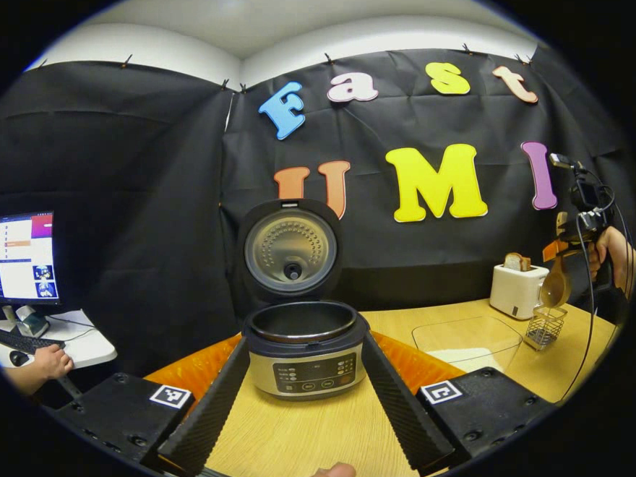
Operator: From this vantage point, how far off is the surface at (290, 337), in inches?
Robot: approximately 11.5 in
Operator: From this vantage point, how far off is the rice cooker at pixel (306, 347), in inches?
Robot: approximately 11.0 in
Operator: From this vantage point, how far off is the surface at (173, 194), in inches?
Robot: approximately 31.6 in
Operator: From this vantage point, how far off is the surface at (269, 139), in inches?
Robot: approximately 36.8 in
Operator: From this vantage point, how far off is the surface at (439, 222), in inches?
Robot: approximately 26.3 in
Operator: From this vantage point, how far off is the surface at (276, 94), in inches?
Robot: approximately 35.8 in
